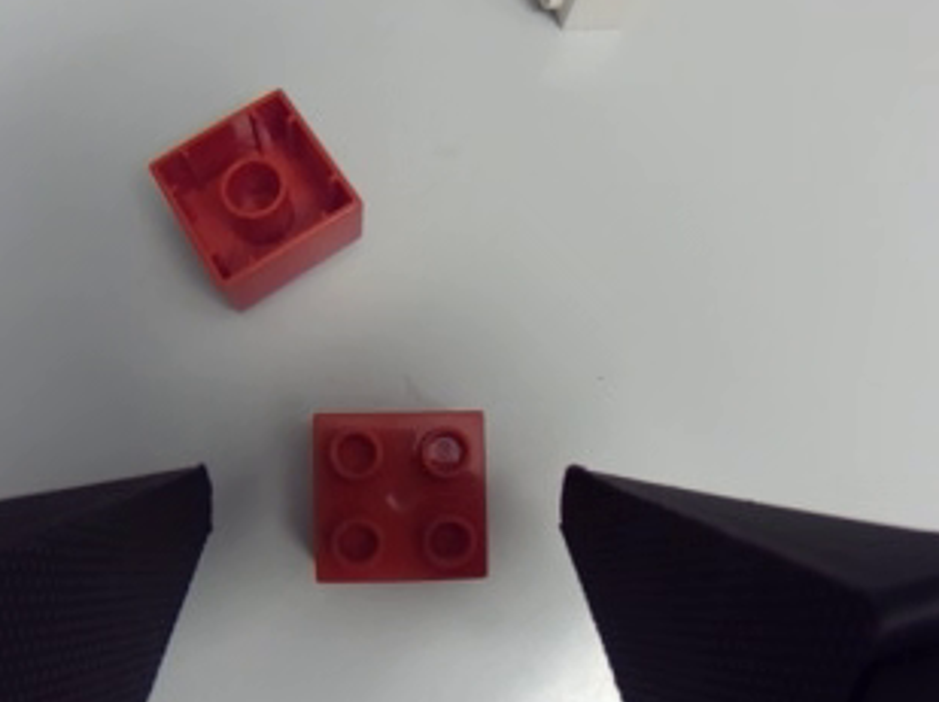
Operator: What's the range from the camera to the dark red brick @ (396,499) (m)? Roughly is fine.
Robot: 0.12
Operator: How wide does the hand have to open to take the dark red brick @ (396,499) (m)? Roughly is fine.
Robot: 0.03
